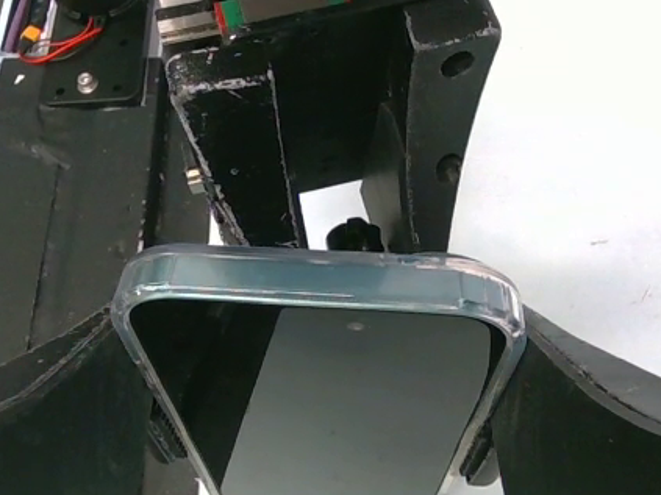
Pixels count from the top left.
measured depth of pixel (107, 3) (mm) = 423
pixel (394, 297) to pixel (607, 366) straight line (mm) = 34
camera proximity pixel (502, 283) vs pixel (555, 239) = pixel (502, 283)
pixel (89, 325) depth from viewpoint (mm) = 117
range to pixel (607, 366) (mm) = 95
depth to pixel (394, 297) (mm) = 102
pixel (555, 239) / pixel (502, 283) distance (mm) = 286
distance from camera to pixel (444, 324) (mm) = 105
